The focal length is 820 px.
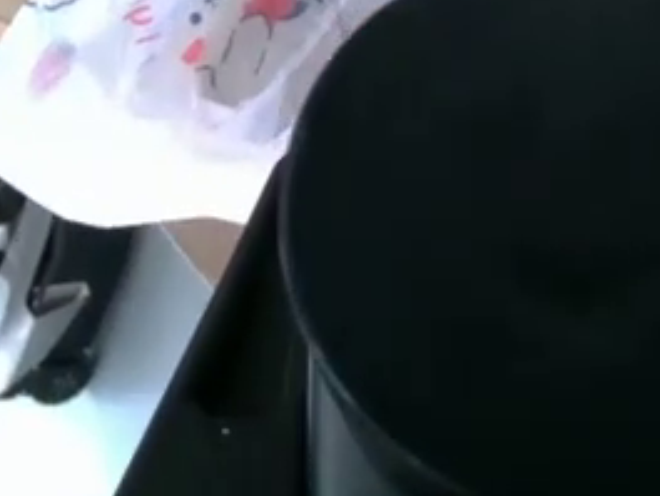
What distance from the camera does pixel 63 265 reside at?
5.788ft

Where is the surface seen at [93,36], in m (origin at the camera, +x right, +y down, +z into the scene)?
(-0.121, -0.110, 0.427)

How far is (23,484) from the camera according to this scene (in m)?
2.087

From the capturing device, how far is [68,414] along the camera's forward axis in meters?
1.999

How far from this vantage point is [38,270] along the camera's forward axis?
1.759 m

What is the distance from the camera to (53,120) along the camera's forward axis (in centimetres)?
42.9

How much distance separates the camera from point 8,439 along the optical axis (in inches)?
85.80

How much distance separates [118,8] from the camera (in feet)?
1.395

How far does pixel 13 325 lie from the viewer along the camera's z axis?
5.847 ft

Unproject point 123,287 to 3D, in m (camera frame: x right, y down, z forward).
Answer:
(-0.473, 0.091, 1.938)

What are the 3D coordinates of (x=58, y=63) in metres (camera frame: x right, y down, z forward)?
(-0.136, -0.094, 0.418)

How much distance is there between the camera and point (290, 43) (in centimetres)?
46.9
